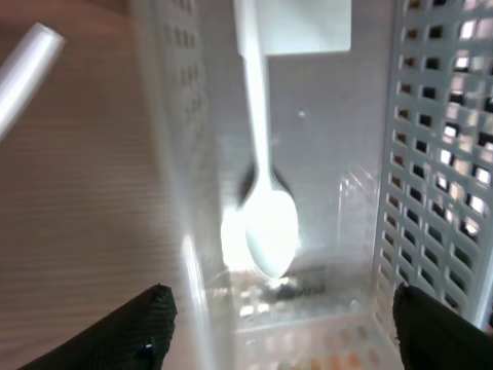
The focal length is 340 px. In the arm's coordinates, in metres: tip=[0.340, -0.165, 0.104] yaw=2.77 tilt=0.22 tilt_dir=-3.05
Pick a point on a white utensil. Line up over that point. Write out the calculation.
White utensil: pixel (7, 94)
Spot straight below the gripper: (241, 176)
Gap right in the picture ≈ -0.114 m
Gap up in the picture ≈ 0.049 m
Picture right, in the arm's axes = (cos(yaw), sin(yaw)) = (cos(2.77), sin(2.77)) = (-0.932, 0.363)
Picture up, in the arm's axes = (-sin(yaw), cos(yaw)) = (-0.363, -0.932)
Move = gap right × picture right + gap up × picture up = -0.114 × (-0.932, 0.363) + 0.049 × (-0.363, -0.932) = (0.088, -0.087) m
Goal = tip + move = (0.340, -0.165) + (0.088, -0.087) = (0.428, -0.252) m
Length of the move = √(0.088² + (-0.087)²) = 0.124 m
Lined up to begin with (within 0.02 m)? 0.124 ≥ 0.02, so no
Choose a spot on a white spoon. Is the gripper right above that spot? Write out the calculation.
White spoon: pixel (268, 209)
Spot straight below the gripper: (241, 176)
Gap right in the picture ≈ 0.016 m
Gap up in the picture ≈ -0.023 m
Picture right, in the arm's axes = (cos(yaw), sin(yaw)) = (cos(2.77), sin(2.77)) = (-0.932, 0.363)
Picture up, in the arm's axes = (-sin(yaw), cos(yaw)) = (-0.363, -0.932)
Move = gap right × picture right + gap up × picture up = 0.016 × (-0.932, 0.363) + (-0.023) × (-0.363, -0.932) = (-0.007, 0.027) m
Goal = tip + move = (0.340, -0.165) + (-0.007, 0.027) = (0.333, -0.138) m
Length of the move = √((-0.007)² + 0.027²) = 0.028 m
Lined up (within 0.02 m)? 0.028 ≥ 0.02, so no
